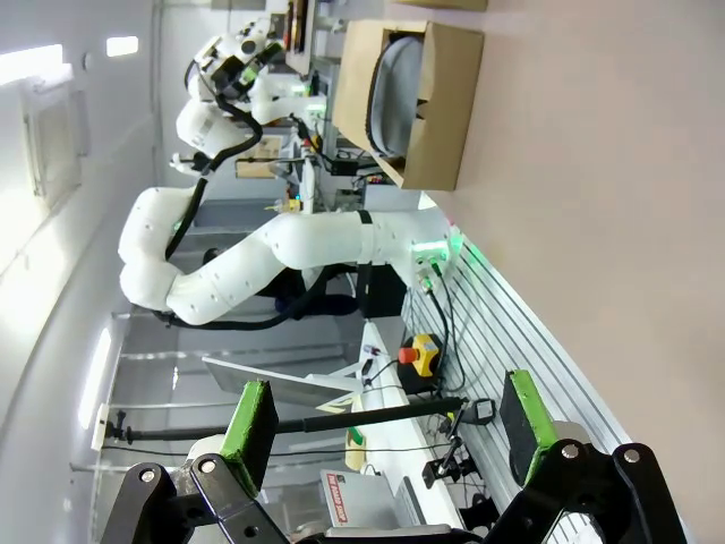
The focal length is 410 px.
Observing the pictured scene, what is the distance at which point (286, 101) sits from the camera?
2083mm

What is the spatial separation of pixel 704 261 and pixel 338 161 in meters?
2.170

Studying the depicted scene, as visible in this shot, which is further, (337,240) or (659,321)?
(337,240)

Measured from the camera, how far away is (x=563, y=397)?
568 mm

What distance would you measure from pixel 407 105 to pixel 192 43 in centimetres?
536.0

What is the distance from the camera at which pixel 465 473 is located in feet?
2.585

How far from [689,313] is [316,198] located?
234.2 centimetres

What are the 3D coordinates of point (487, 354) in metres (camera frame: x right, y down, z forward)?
(0.248, 0.144, 0.776)

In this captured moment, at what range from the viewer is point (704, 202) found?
22.5 centimetres

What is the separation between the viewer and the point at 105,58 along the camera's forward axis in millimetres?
2883

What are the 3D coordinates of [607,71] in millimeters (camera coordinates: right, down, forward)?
(226, -191, 296)

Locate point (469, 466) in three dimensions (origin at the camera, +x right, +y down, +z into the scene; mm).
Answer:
(230, 393, 794)

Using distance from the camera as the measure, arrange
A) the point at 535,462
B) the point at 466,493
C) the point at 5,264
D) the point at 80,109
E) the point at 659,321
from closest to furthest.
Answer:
the point at 535,462 < the point at 659,321 < the point at 466,493 < the point at 5,264 < the point at 80,109

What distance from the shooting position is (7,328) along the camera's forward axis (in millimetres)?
1742

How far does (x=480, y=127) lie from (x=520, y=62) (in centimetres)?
11.7

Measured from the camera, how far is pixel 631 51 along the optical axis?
26.3 centimetres

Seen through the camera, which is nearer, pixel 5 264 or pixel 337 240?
pixel 337 240

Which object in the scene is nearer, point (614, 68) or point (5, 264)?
point (614, 68)

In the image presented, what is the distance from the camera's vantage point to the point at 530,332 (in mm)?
649

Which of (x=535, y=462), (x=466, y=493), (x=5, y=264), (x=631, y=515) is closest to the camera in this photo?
(x=631, y=515)

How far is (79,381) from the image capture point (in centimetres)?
266.6

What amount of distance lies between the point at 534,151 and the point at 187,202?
74.8 cm

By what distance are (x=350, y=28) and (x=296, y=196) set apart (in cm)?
213.1
